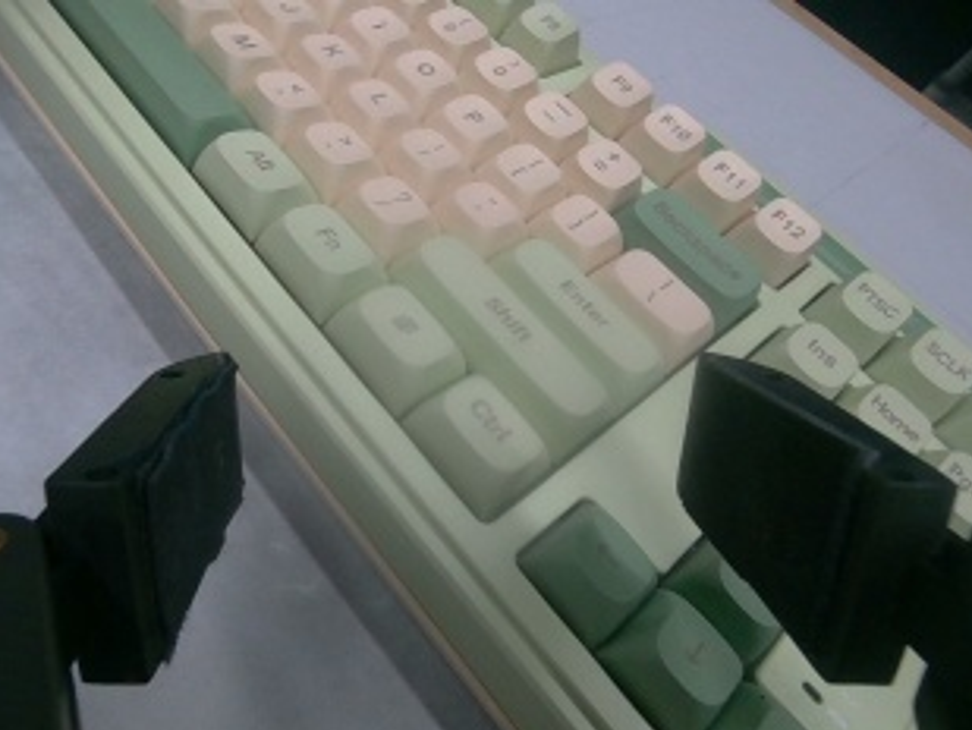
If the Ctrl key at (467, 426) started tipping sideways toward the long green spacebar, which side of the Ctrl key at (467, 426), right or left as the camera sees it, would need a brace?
left
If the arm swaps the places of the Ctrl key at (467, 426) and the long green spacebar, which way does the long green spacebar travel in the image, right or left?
right
